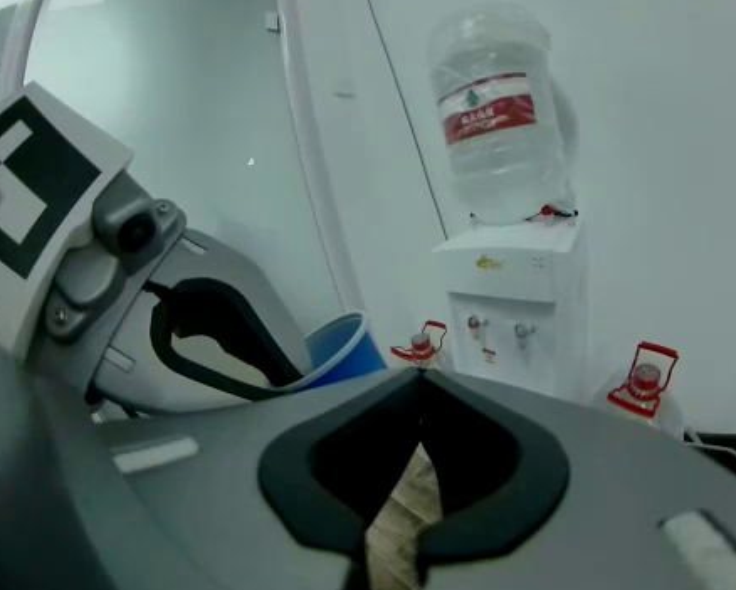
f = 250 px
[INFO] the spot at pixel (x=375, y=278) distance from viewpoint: 1.019 m
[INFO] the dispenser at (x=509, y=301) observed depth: 0.461 m
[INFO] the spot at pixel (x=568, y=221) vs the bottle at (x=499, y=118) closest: the bottle at (x=499, y=118)
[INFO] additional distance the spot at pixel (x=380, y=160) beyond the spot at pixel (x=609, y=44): 0.653 m
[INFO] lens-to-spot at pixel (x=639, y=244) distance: 0.370 m
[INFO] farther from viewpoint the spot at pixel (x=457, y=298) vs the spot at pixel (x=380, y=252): the spot at pixel (x=380, y=252)
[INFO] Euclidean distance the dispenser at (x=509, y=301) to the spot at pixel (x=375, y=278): 0.618 m
